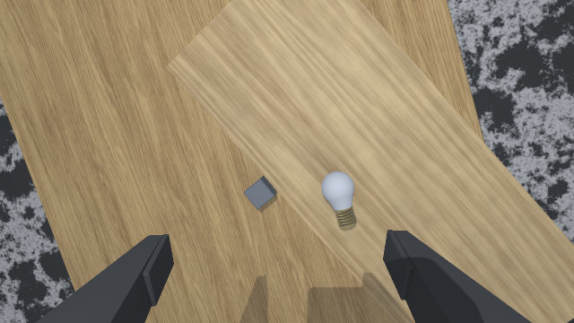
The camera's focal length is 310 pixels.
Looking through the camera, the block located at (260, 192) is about 43.3 centimeters away.
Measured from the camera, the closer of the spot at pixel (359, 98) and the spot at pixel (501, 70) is the spot at pixel (359, 98).
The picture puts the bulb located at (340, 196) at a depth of 41.3 centimeters.
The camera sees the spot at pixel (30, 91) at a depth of 48.1 centimeters.
